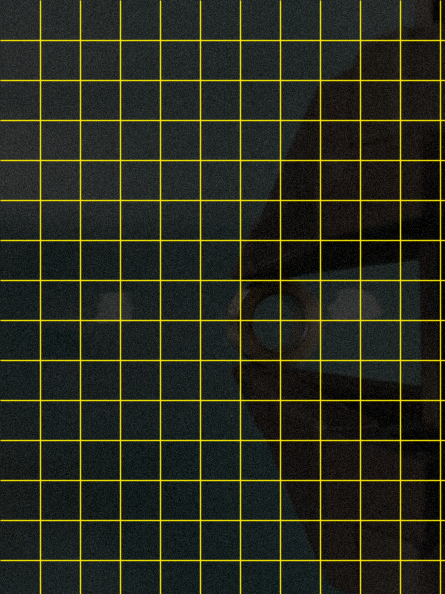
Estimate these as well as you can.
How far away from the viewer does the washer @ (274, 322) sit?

227 mm.

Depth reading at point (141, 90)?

230 mm.

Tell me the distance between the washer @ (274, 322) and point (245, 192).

51 mm.

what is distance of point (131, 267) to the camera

230 mm.

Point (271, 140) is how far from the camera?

226 mm.

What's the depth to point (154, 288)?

231 mm.

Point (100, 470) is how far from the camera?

231 mm.

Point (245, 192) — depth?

228 mm.

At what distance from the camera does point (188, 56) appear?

227 mm.

